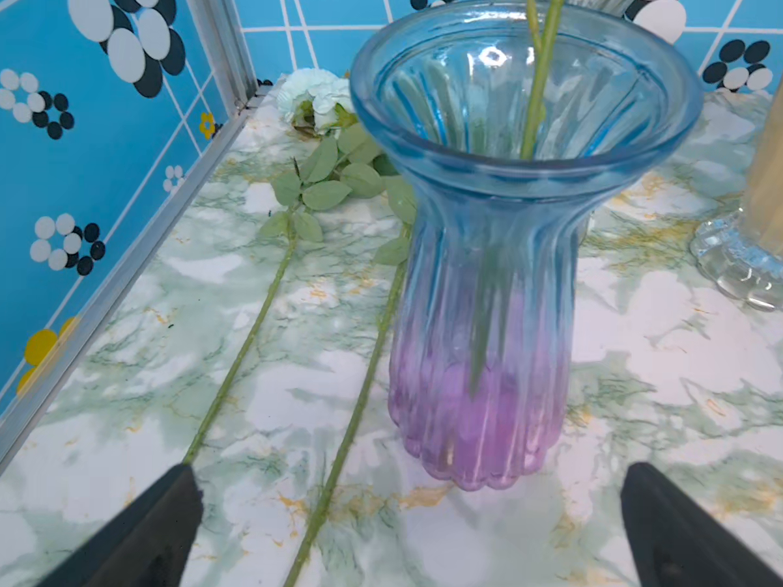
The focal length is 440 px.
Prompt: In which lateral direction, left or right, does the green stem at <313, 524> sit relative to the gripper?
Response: Left

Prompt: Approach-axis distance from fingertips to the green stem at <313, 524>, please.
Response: Approximately 3.6 inches

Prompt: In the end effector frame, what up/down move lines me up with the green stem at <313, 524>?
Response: Down: 6.3 inches

